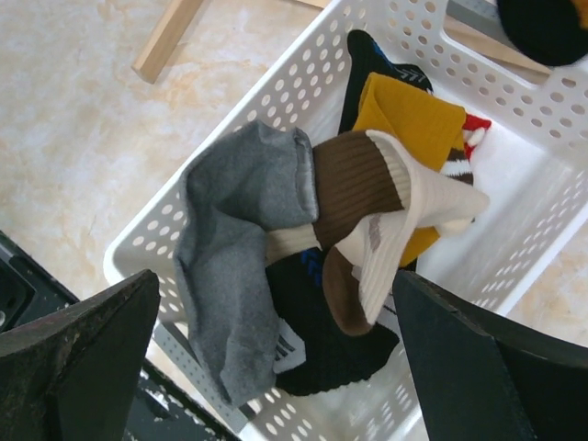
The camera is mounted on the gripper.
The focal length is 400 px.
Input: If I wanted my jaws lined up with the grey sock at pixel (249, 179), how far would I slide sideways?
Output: 1.0 in to the left
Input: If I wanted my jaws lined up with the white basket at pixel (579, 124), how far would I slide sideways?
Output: 7.7 in to the right
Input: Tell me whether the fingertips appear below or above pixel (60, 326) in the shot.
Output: above
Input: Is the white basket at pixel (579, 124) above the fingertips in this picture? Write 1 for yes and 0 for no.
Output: 1
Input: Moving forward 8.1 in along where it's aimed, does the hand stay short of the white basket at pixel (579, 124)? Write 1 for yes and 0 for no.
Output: 0
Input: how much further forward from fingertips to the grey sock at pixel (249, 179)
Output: roughly 5.3 in
